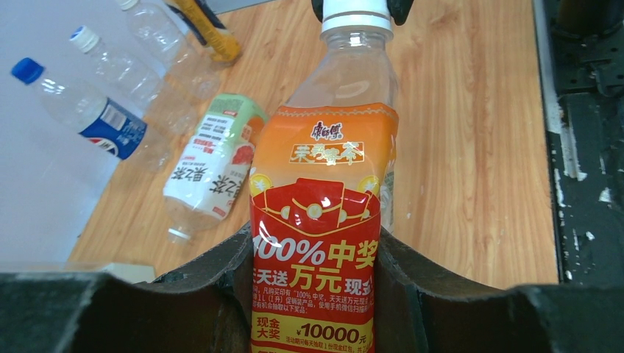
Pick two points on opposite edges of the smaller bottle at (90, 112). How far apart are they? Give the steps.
Physical span ~ 6.5 cm
Opposite edges: (78, 133), (102, 94)
Apparent span = sqrt((102 - 78)**2 + (133 - 94)**2) = 46 px
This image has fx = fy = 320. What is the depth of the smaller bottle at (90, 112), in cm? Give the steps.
Distance from the camera = focal length * physical span / apparent span = 320 * 6.5 / 46 = 45.2 cm
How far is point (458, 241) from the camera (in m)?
0.329
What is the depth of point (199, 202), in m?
0.406
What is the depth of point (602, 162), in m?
0.313
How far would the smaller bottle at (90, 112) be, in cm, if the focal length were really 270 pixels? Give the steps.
Distance from the camera = focal length * physical span / apparent span = 270 * 6.5 / 46 = 38.2 cm
